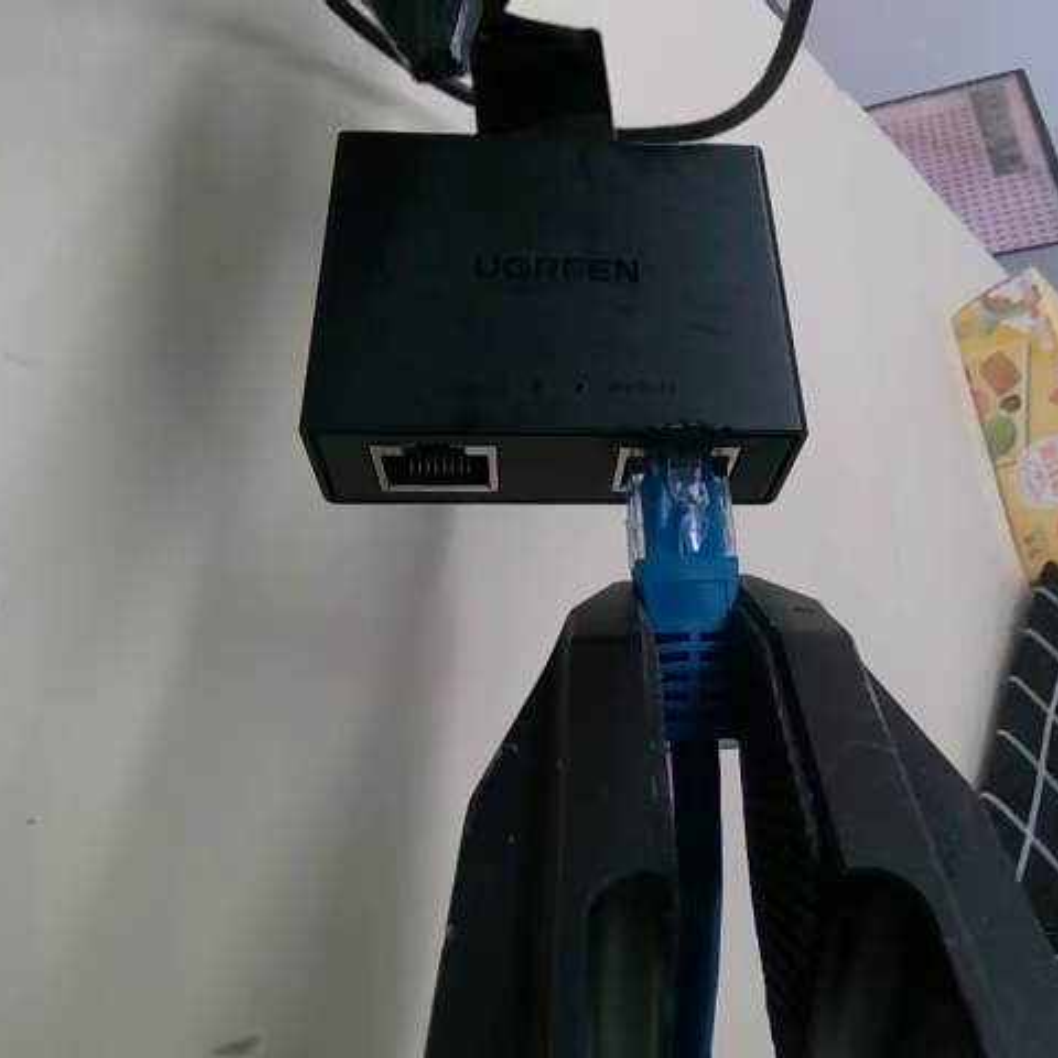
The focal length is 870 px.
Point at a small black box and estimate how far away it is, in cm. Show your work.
Position in the image: (549, 307)
Endpoints: (314, 318), (787, 318)
Apparent size = 787 - 314 = 473 px
Real size ~ 6.0 cm
Distance = focal length * real size / apparent size = 870 * 6.0 / 473 = 11.0 cm
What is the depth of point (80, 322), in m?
0.17
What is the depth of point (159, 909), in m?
0.14
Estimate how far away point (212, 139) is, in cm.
21.6
